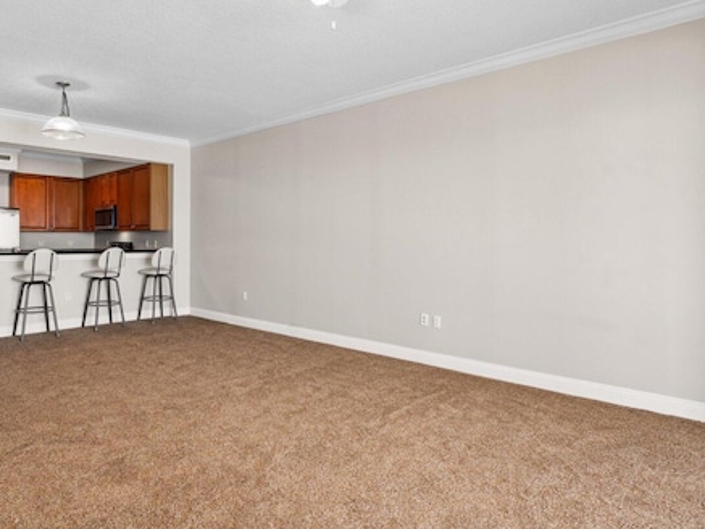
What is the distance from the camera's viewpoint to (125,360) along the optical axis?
436 centimetres

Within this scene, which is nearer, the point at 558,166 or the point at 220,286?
the point at 558,166

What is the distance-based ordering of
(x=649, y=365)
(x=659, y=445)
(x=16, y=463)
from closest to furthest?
(x=16, y=463)
(x=659, y=445)
(x=649, y=365)

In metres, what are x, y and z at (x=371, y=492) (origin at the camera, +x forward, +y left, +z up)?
(2.27, -0.08, -1.04)

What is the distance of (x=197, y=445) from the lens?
2.64 metres

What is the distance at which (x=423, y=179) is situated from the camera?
14.7ft

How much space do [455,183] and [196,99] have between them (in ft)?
9.04

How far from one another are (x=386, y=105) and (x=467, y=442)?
322cm

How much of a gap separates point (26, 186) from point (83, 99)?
12.1ft

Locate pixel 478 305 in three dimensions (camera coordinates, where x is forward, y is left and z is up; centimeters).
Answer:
(423, -104, -34)

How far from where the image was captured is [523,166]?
3939 mm

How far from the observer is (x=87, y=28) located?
298 centimetres

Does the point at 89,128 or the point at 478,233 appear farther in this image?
the point at 89,128

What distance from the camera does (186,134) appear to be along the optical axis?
20.7 ft

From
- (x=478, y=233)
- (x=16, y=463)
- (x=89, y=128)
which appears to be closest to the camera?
(x=16, y=463)

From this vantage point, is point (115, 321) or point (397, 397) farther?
point (115, 321)

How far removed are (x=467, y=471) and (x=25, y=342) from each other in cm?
487

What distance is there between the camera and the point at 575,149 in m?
3.69

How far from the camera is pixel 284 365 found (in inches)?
172

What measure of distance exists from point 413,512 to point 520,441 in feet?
3.45

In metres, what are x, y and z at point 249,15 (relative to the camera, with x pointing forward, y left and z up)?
(2.98, 0.68, 1.65)

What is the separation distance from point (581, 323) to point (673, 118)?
59.1 inches

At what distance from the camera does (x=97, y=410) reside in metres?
3.09
